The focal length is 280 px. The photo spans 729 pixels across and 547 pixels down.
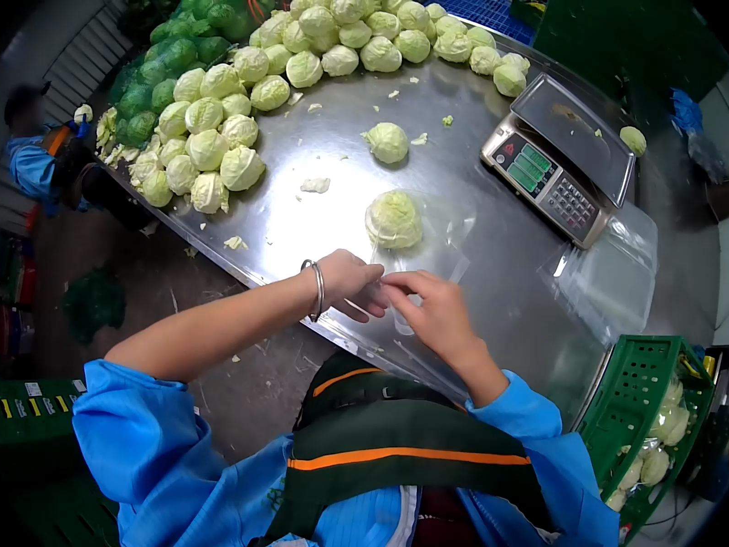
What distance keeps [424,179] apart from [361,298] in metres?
0.373

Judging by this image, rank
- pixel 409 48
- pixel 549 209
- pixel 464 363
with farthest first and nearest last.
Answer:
pixel 409 48 → pixel 549 209 → pixel 464 363

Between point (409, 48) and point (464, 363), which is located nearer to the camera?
point (464, 363)

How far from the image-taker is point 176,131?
0.569 meters

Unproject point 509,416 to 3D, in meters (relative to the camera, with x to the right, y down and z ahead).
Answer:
(0.169, 0.167, 0.264)

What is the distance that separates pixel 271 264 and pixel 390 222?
0.921 ft

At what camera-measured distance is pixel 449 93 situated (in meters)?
0.634

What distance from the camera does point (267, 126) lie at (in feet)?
2.172

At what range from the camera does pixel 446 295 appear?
274 millimetres

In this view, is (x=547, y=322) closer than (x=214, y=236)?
Yes

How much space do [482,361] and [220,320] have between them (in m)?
0.258

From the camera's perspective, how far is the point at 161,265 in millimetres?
1546

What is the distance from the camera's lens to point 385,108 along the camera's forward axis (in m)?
0.633

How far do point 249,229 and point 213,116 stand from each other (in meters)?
0.304

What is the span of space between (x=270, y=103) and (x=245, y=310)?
64.2 centimetres

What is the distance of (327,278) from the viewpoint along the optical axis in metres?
0.270

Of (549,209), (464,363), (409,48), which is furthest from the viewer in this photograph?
(409,48)

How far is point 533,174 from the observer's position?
51.8cm

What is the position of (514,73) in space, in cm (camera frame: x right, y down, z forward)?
(41.5, -54.7, 54.3)

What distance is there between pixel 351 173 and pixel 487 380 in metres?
0.511

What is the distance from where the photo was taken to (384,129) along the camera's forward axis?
1.750 feet

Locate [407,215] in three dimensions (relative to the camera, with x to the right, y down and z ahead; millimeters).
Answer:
(76, -101, 484)

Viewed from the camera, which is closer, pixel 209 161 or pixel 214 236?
pixel 209 161
